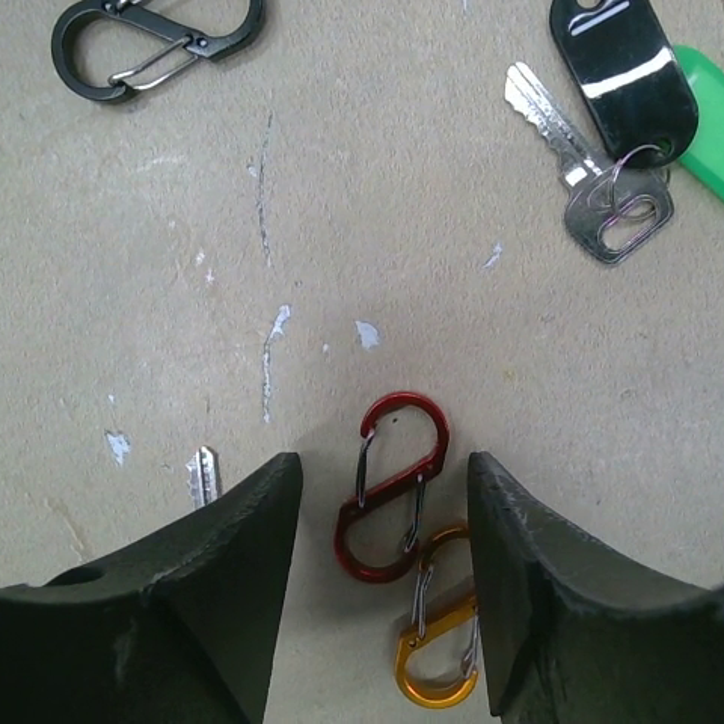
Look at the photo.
From the viewpoint of someone facing the lens, which side is the black clip at (199,44) on when compared to the red clip at (414,478), left or right?
right
As the wrist camera sees it, which direction, right or left, brings the gripper toward contact with the black clip at (199,44)?
left
